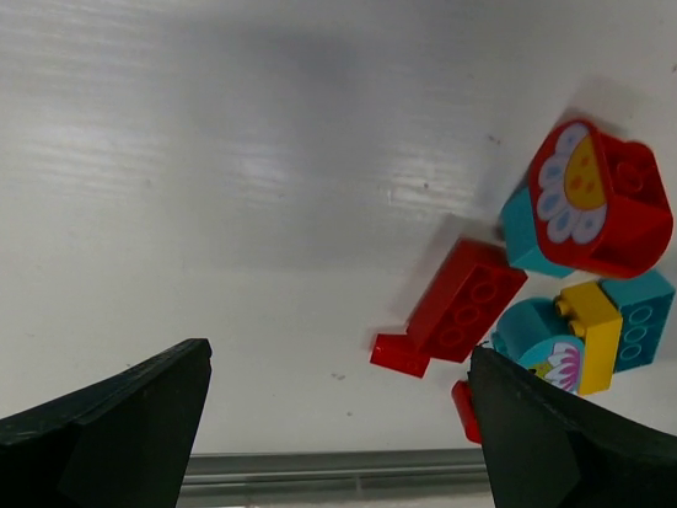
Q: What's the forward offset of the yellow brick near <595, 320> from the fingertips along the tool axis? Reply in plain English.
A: The forward offset of the yellow brick near <595, 320> from the gripper's fingertips along the gripper's pointing direction is 71 millimetres.
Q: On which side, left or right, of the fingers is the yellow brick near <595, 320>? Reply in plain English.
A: In this image, the yellow brick near <595, 320> sits on the gripper's right.
